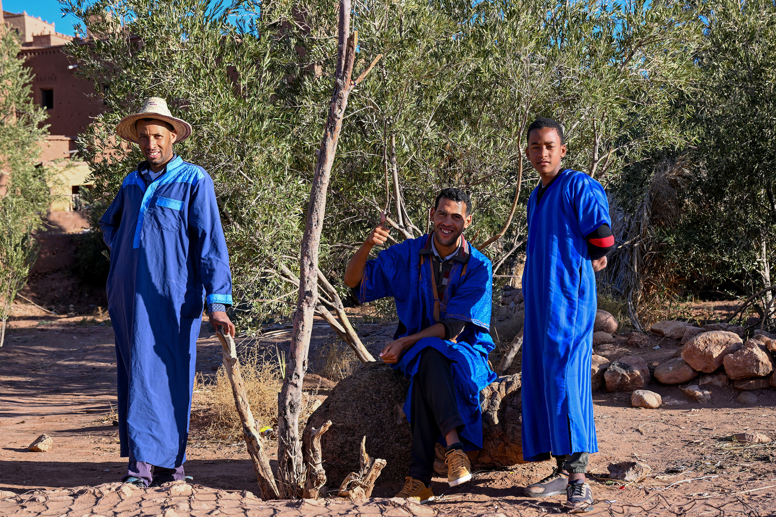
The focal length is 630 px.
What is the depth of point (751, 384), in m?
5.859
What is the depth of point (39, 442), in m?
4.836
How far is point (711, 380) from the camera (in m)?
6.027
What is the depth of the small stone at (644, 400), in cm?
578.1
